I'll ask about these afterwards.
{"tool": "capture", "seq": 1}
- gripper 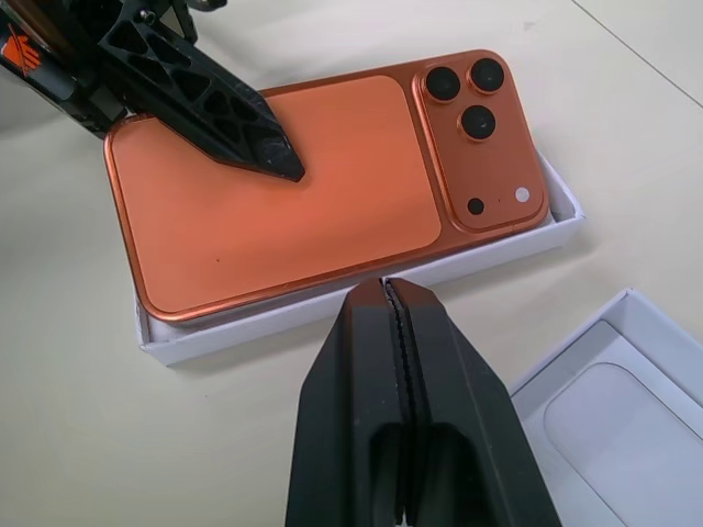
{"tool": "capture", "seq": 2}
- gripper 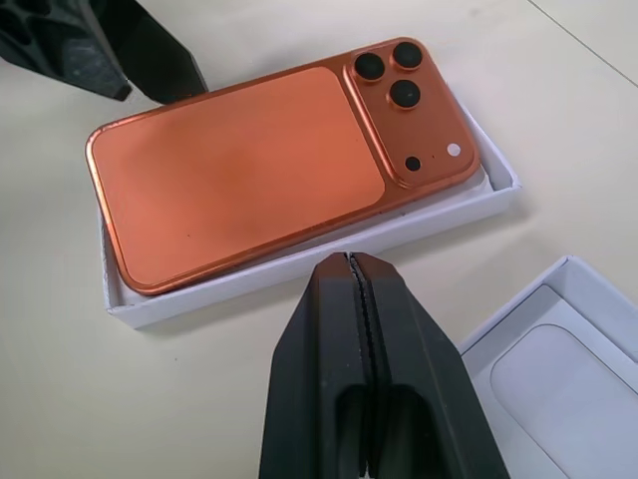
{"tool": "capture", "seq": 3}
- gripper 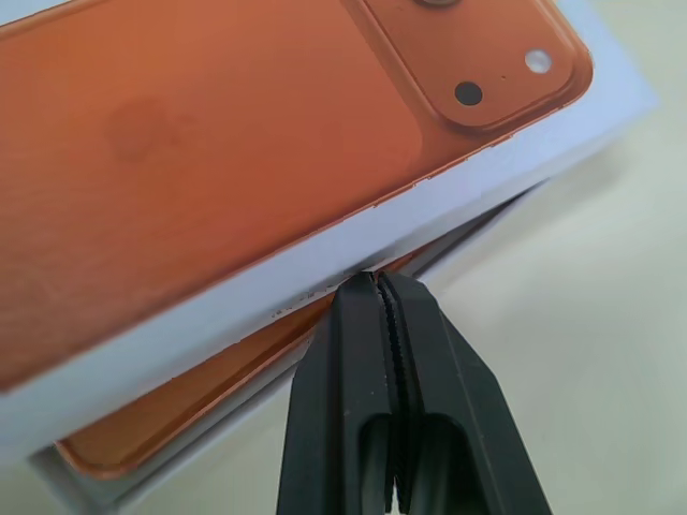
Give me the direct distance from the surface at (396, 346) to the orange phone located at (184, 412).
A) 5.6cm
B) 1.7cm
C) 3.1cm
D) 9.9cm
A) 5.6cm
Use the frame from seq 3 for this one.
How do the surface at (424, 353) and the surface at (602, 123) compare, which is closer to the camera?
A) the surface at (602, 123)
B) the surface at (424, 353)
B) the surface at (424, 353)
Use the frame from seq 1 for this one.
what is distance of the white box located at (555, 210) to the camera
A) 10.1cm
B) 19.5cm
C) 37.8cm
B) 19.5cm
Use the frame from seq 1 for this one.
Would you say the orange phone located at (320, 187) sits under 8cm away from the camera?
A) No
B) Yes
A) No
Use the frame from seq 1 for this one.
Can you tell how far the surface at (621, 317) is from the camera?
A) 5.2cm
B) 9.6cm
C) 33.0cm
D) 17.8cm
D) 17.8cm
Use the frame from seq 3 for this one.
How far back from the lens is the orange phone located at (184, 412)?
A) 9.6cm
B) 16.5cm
A) 9.6cm
